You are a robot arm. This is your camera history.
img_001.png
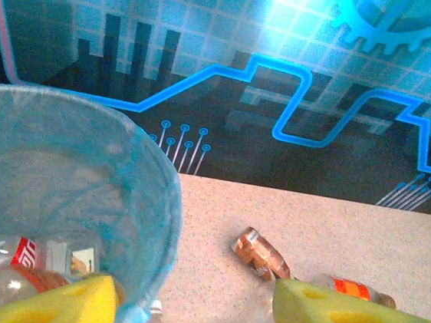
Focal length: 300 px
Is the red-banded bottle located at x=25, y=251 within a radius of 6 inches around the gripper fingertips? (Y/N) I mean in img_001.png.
N
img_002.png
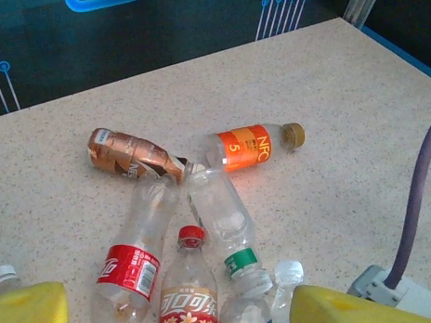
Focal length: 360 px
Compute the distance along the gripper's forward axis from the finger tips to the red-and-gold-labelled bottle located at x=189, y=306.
Roughly 7.6 inches
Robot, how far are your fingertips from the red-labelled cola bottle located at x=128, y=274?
Roughly 11.6 inches
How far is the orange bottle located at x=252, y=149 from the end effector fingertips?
Roughly 17.1 inches
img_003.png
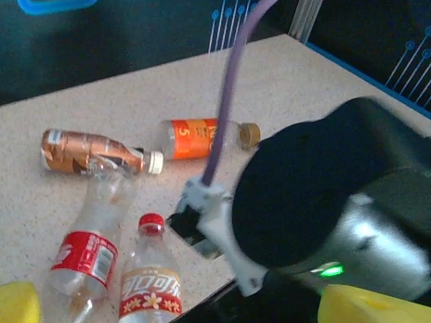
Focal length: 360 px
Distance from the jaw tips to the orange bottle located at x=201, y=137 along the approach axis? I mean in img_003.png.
Roughly 16.4 inches
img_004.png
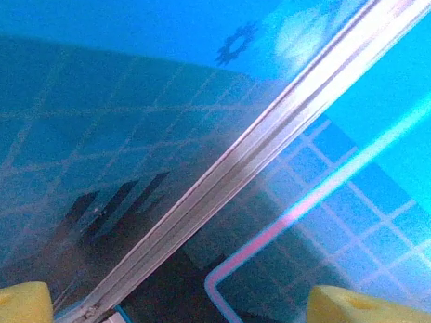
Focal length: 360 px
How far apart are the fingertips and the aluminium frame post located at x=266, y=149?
Roughly 12.2 inches
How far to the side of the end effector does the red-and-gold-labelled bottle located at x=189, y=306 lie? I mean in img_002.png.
0.5 inches right
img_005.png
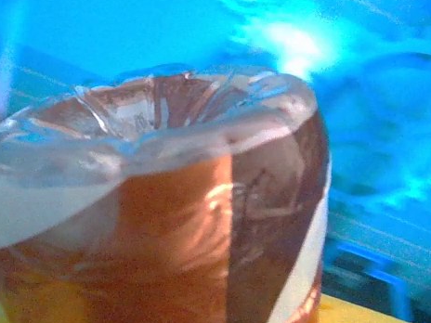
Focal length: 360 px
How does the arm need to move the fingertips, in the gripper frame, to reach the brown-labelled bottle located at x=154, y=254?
0.1 inches left, then 1.5 inches up, then 1.1 inches back
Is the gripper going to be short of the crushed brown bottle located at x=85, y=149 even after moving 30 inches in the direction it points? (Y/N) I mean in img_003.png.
N
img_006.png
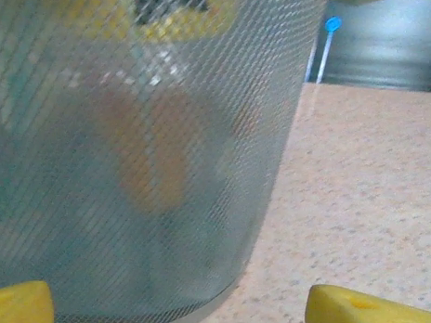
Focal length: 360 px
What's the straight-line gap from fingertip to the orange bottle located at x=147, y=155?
Roughly 2.3 inches
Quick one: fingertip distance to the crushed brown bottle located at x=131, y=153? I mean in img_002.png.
Roughly 15.9 inches
